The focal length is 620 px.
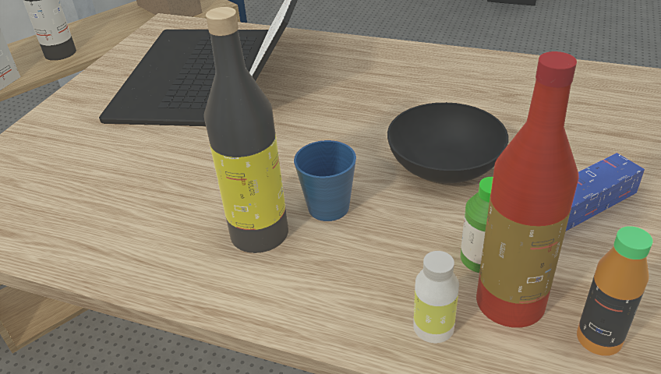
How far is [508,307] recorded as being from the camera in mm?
656

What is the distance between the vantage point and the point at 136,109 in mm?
1043

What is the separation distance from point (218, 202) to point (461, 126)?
37.5cm

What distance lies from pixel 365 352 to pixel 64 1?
2423 millimetres

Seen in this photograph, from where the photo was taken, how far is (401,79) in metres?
1.09

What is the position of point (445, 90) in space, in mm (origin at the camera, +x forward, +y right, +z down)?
(1058, 195, -163)

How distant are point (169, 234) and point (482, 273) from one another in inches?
15.96

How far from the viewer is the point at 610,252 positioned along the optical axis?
1.917 ft

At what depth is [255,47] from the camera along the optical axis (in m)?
1.20

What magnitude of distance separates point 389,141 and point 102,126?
48.9cm

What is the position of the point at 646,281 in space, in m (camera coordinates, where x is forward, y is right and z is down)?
(0.580, 0.294, 0.088)

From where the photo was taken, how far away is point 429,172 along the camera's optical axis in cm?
81.7

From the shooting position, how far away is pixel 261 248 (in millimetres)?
780

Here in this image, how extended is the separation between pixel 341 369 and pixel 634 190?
0.47 m

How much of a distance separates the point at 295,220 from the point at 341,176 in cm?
10.2

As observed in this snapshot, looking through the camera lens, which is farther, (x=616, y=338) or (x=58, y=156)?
(x=58, y=156)

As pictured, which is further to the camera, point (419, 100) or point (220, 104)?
point (419, 100)

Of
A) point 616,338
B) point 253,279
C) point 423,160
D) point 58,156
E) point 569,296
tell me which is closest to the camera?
point 616,338

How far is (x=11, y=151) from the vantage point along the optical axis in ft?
3.24

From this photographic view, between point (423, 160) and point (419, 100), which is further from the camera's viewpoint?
point (419, 100)

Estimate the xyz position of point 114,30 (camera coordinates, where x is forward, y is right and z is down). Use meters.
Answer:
(1.633, -0.566, -0.409)

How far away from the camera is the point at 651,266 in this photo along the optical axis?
73.0 centimetres

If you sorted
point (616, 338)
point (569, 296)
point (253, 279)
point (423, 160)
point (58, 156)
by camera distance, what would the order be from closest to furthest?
1. point (616, 338)
2. point (569, 296)
3. point (253, 279)
4. point (423, 160)
5. point (58, 156)
